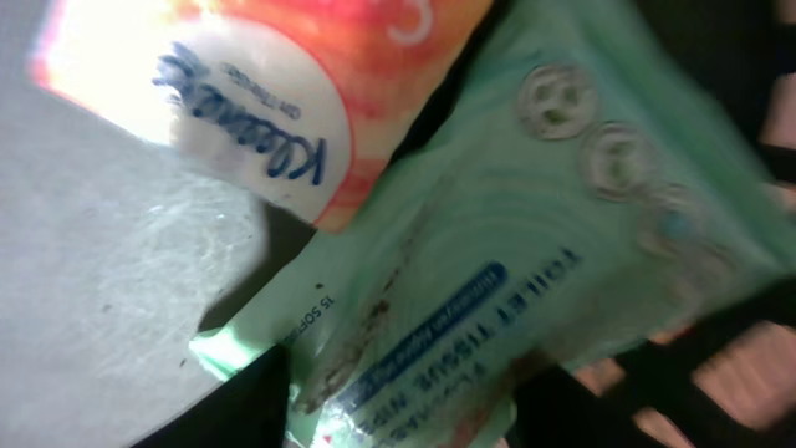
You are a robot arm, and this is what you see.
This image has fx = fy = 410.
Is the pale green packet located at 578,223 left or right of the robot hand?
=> The pale green packet located at 578,223? right.
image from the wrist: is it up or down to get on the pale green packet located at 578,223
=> That's a move up.
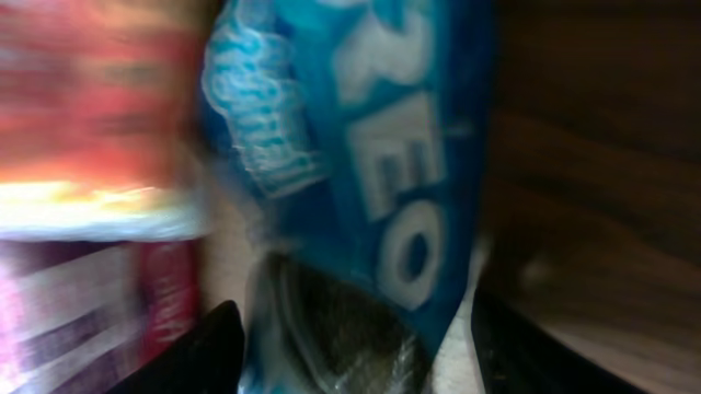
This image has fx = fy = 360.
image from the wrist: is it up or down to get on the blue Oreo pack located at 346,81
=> That's a move up.
